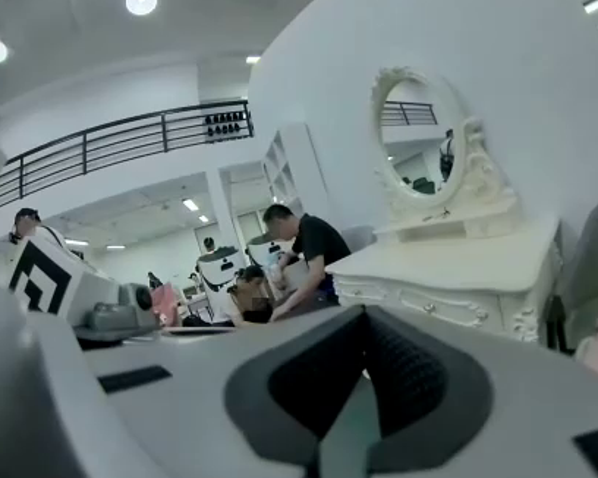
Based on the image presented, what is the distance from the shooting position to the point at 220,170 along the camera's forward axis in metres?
3.68

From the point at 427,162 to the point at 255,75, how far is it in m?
3.37

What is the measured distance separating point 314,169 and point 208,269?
6.154ft

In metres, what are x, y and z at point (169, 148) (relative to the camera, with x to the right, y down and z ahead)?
(-2.272, -1.394, 3.534)

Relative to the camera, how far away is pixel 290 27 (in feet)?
5.29

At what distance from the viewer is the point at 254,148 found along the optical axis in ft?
12.16

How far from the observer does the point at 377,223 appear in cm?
133.2

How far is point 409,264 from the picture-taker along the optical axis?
69.5 centimetres

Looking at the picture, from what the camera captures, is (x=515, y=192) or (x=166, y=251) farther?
(x=166, y=251)

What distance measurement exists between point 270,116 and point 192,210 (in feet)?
11.26

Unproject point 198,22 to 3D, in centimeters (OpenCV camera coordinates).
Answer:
(-249.7, -422.0, 337.1)

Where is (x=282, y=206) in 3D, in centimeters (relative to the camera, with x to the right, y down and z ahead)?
(-12.0, -22.4, 155.8)

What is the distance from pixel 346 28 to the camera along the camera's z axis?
97.3 cm

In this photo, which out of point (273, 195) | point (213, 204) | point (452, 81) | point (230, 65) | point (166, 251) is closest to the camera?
point (452, 81)

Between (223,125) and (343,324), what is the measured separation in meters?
4.47

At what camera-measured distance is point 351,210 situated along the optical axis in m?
1.58

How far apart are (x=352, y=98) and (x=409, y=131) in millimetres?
508

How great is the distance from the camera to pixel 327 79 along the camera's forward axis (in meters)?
1.33

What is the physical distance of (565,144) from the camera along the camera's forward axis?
30.1cm

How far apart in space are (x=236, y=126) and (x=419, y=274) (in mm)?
4163

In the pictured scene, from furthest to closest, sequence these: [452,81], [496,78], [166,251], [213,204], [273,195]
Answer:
1. [166,251]
2. [213,204]
3. [273,195]
4. [452,81]
5. [496,78]

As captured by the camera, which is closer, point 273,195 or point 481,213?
point 481,213
